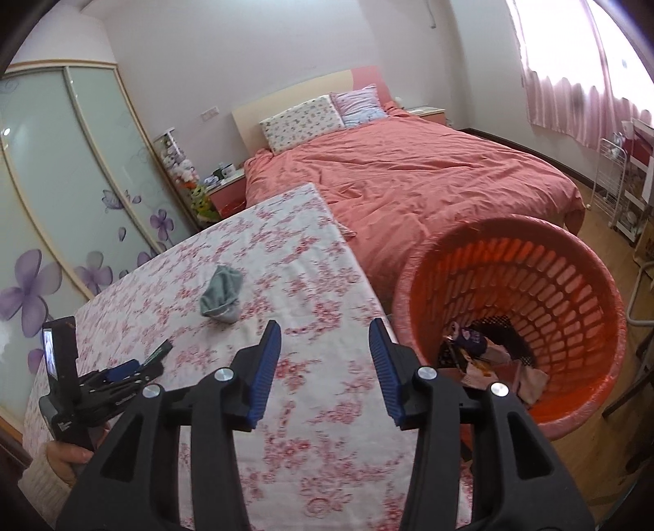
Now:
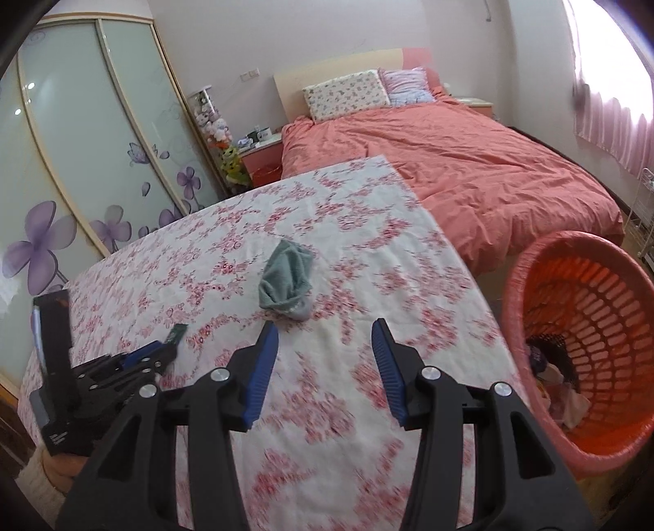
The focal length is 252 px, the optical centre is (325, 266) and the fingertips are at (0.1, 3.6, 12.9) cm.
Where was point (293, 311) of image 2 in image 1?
[222, 315]
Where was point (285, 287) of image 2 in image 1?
[217, 299]
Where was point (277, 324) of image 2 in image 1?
[217, 327]
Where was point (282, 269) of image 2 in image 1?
[216, 286]
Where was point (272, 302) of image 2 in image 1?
[207, 310]
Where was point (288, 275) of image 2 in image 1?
[220, 290]
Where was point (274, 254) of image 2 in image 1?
[212, 277]
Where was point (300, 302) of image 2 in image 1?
[229, 309]
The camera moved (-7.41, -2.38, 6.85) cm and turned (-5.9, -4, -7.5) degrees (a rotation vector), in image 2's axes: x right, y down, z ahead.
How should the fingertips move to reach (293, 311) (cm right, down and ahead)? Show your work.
Match in image 1: (222, 315)
Lens distortion: too large to triangulate
Estimated depth ≈ 20.7 cm
Right of the camera = (x - centre x) × depth / focal length = (293 - 325) × 20.7 / 252 = -2.6 cm
Down from the camera = (y - centre y) × depth / focal length = (311 - 266) × 20.7 / 252 = 3.7 cm
From the fingertips = (right, down, depth) - fingertips = (-2.6, 3.7, 20.7) - (0.1, 3.6, 12.9) = (-2.7, 0.1, 7.8) cm
Is that point where the fingertips would close? no
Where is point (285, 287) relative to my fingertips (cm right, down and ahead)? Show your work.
Match in image 1: (217, 299)
Lens distortion: too large to triangulate
Estimated depth ≈ 21.5 cm
Right of the camera = (x - centre x) × depth / focal length = (285 - 325) × 21.5 / 252 = -3.4 cm
Down from the camera = (y - centre y) × depth / focal length = (287 - 266) × 21.5 / 252 = 1.8 cm
From the fingertips = (right, down, depth) - fingertips = (-3.4, 1.8, 21.5) - (0.1, 3.6, 12.9) = (-3.5, -1.8, 8.6) cm
Is that point where the fingertips would close? no
